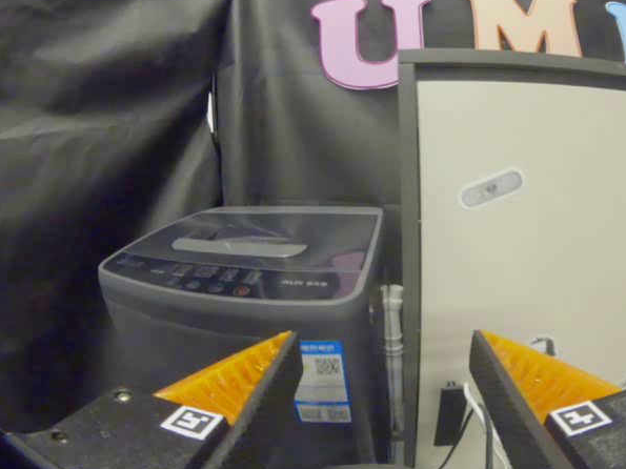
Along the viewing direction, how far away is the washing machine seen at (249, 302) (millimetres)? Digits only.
305
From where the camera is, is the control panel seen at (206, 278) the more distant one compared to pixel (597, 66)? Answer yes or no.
yes
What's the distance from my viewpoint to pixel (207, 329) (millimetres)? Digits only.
324
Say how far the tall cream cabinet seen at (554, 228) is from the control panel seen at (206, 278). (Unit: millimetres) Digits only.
352
